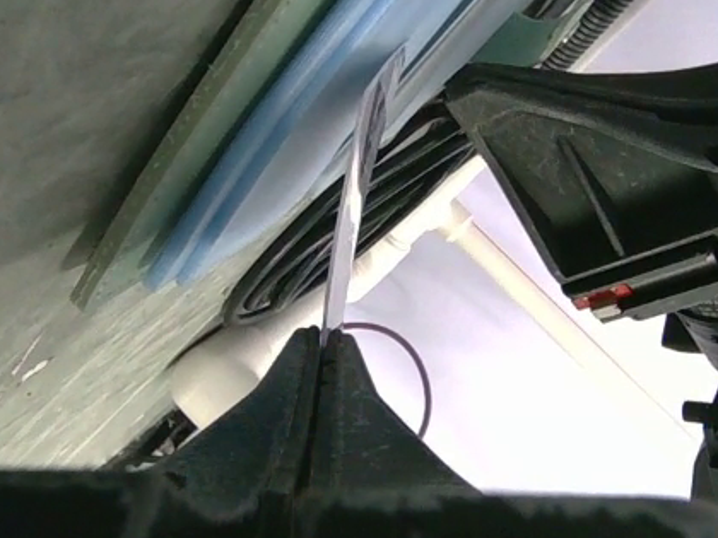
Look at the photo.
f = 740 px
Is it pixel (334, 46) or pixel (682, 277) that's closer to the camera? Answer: pixel (334, 46)
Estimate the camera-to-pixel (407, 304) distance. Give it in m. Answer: 0.866 m
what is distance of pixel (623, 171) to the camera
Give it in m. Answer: 0.234 m
